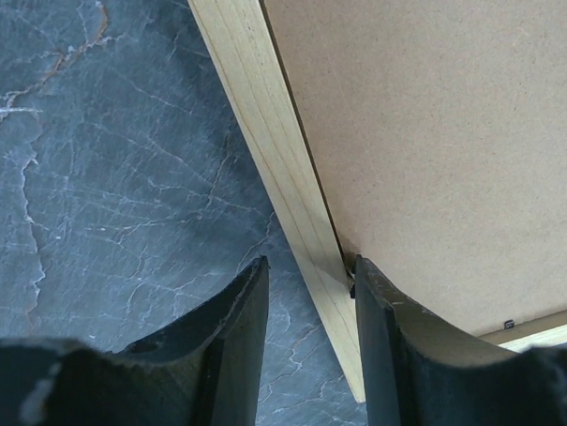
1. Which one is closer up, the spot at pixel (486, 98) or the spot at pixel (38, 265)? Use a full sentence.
Between the spot at pixel (486, 98) and the spot at pixel (38, 265), the one that comes first in depth is the spot at pixel (486, 98).
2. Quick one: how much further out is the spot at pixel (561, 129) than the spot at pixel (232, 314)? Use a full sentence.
Along the optical axis, the spot at pixel (561, 129) is offset behind the spot at pixel (232, 314) by 34 mm.
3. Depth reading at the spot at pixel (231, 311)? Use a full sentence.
The spot at pixel (231, 311) has a depth from the camera of 95 mm.
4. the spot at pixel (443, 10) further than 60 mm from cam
Yes
